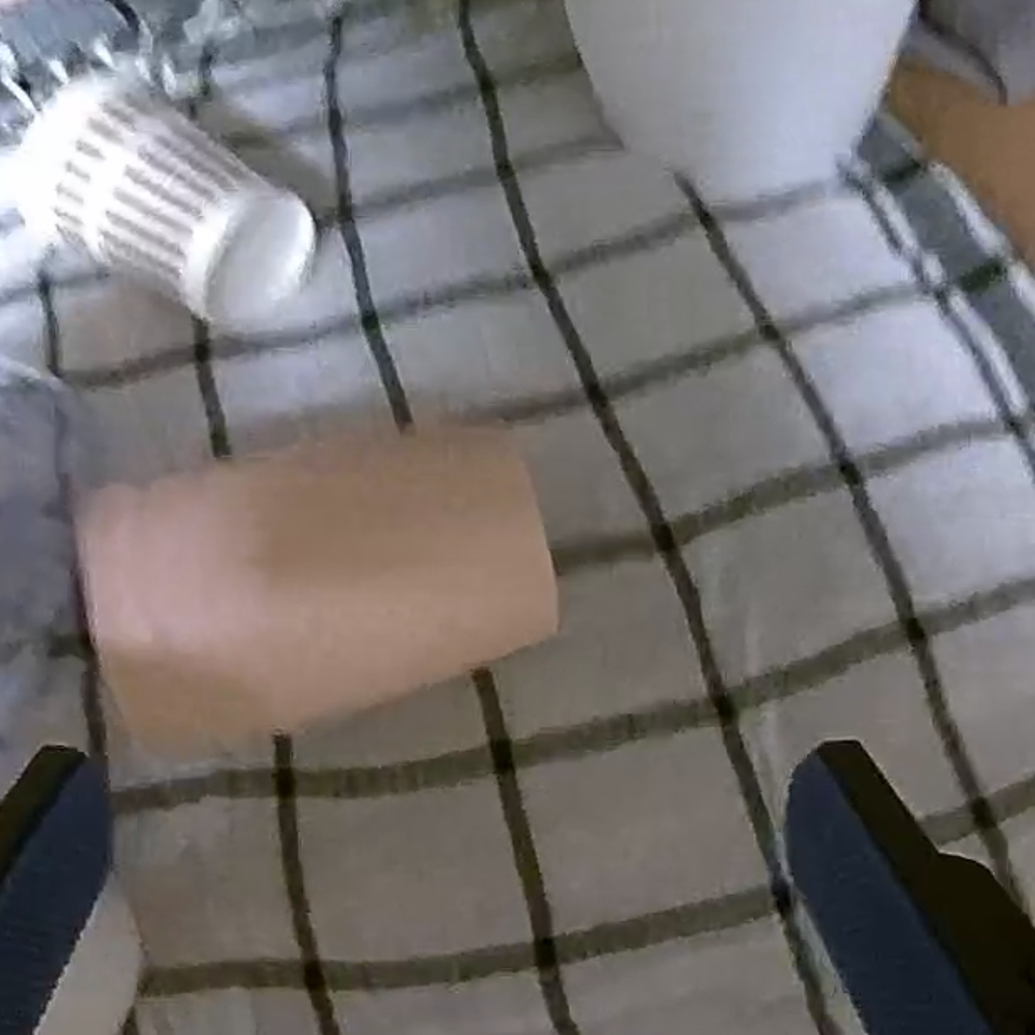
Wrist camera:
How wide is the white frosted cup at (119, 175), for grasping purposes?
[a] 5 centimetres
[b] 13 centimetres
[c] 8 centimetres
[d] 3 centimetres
[a]
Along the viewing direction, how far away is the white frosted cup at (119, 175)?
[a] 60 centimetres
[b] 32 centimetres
[b]
